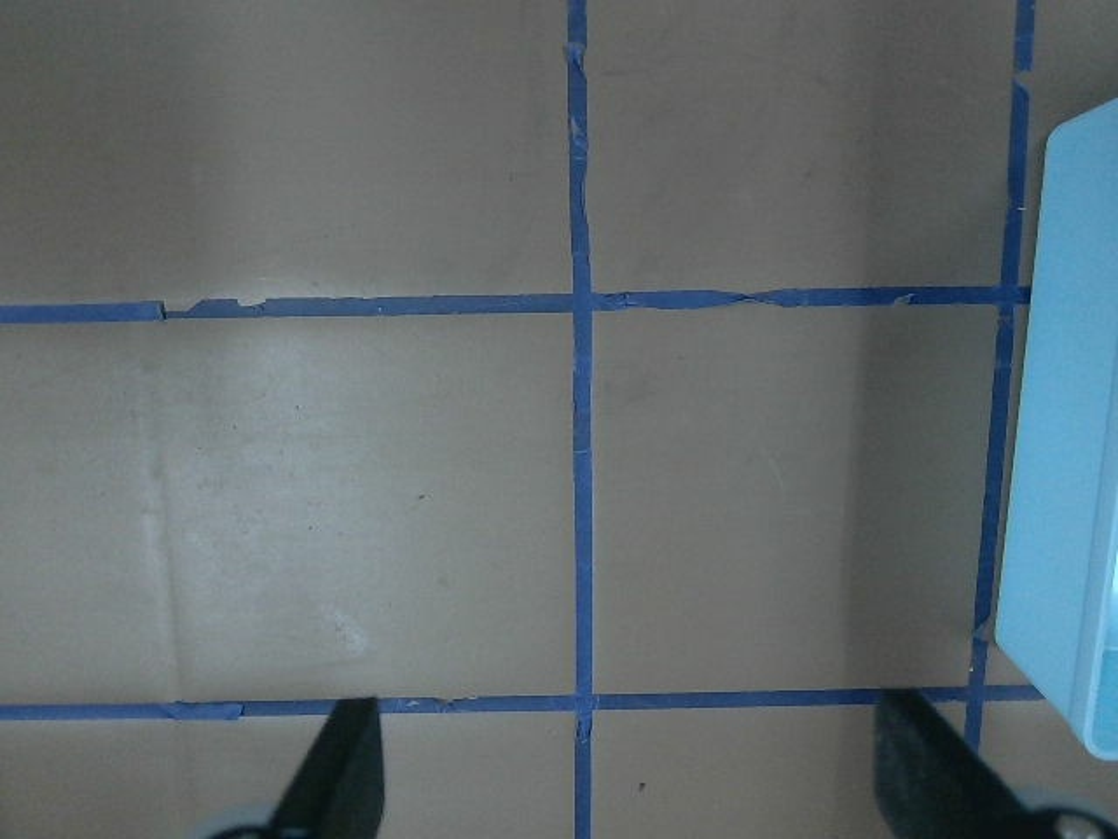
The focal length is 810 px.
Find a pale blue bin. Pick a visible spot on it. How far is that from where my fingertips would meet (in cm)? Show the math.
Where the fingertips would meet: pixel (622, 712), depth ≈ 16.0 cm
Pale blue bin: pixel (1057, 602), depth ≈ 42.0 cm
Forward = object depth - fingertip depth = 42.0 - 16.0 = 26.0 cm
Right of the fingertips ≈ 24.5 cm
Down from the fingertips ≈ 3.7 cm
Total distance = √(forward² + right² + down²) = √(26.0² + 24.5² + 3.7²) = 35.9 cm
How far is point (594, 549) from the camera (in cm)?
47.4
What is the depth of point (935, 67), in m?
0.43
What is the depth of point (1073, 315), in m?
0.41
